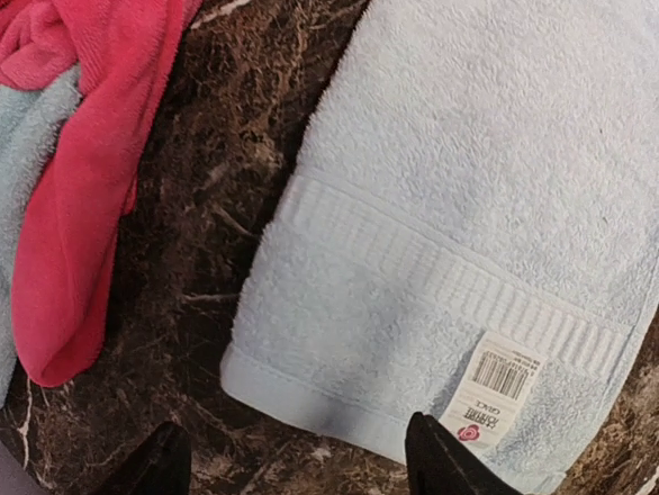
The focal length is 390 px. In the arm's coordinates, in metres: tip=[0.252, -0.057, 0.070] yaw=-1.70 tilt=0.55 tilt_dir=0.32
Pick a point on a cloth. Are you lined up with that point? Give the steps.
Cloth: pixel (472, 194)
Going straight down, the gripper lands at: (324, 397)
Offset right in the picture ≈ 0.055 m
Offset up in the picture ≈ 0.071 m
Picture right, in the arm's axes = (cos(yaw), sin(yaw)) = (cos(-1.70), sin(-1.70)) = (-0.129, -0.992)
Picture up, in the arm's axes = (-sin(yaw), cos(yaw)) = (0.992, -0.129)
Move = offset right · picture right + offset up · picture up = 0.055 · (-0.129, -0.992) + 0.071 · (0.992, -0.129) = (0.063, -0.064) m
Target = tip + move = (0.252, -0.057) + (0.063, -0.064) = (0.315, -0.121) m
Length of the move = √(0.063² + (-0.064)²) = 0.090 m
Lined up (within 0.02 m)? 0.090 ≥ 0.02, so no
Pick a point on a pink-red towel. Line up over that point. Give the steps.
Pink-red towel: pixel (113, 17)
Going straight down, the gripper lands at: (324, 397)
Offset right in the picture ≈ -0.063 m
Offset up in the picture ≈ 0.134 m
Picture right, in the arm's axes = (cos(yaw), sin(yaw)) = (cos(-1.70), sin(-1.70)) = (-0.129, -0.992)
Picture up, in the arm's axes = (-sin(yaw), cos(yaw)) = (0.992, -0.129)
Move = offset right · picture right + offset up · picture up = -0.063 · (-0.129, -0.992) + 0.134 · (0.992, -0.129) = (0.141, 0.045) m
Target = tip + move = (0.252, -0.057) + (0.141, 0.045) = (0.393, -0.012) m
Length of the move = √(0.141² + 0.045²) = 0.148 m
Already lined up (within 0.02 m)? 0.148 ≥ 0.02, so no
